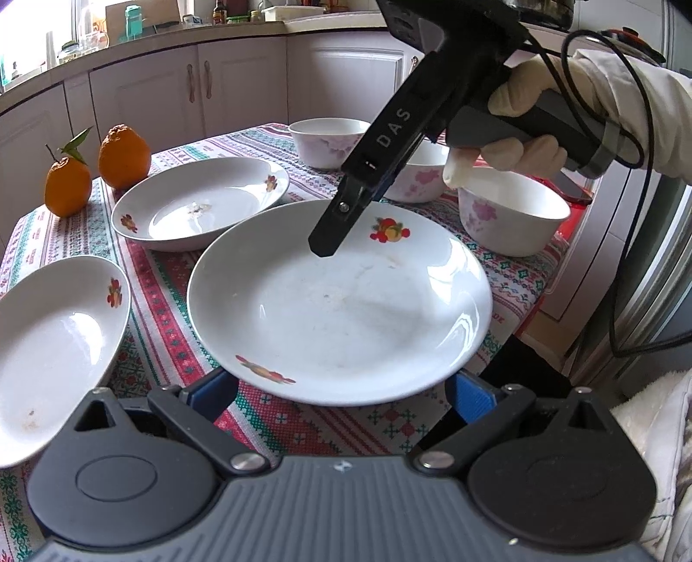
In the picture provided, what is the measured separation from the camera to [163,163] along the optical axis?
0.433 metres

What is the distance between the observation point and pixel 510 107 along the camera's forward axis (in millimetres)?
145

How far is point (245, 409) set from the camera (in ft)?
0.502

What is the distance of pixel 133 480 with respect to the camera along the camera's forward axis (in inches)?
1.84

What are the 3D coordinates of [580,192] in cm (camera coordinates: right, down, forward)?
(42.2, -17.5, 43.8)

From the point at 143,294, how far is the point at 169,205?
0.144m

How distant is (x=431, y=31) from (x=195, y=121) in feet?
3.537

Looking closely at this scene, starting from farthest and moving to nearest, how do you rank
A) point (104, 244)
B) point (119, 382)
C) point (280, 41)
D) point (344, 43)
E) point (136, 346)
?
point (280, 41) > point (344, 43) > point (104, 244) > point (136, 346) > point (119, 382)

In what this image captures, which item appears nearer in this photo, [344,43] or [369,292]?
[369,292]

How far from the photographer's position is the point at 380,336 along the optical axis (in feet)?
0.595

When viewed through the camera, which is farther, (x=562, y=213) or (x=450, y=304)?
(x=562, y=213)

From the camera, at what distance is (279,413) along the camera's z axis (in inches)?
6.01

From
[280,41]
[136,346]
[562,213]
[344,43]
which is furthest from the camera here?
[280,41]

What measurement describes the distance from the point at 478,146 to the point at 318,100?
107.0cm

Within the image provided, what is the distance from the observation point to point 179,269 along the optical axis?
23.6 cm

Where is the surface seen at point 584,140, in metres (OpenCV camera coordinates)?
(0.154, -0.095, 0.145)

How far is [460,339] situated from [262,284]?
0.126m

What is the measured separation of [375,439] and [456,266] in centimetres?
11.9

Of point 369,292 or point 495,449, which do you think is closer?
point 495,449

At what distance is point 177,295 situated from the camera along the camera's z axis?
21.3 centimetres

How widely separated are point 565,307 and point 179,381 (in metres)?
0.961

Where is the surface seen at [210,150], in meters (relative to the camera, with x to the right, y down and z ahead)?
(-0.220, -0.234, 0.471)

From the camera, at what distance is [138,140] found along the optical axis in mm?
345
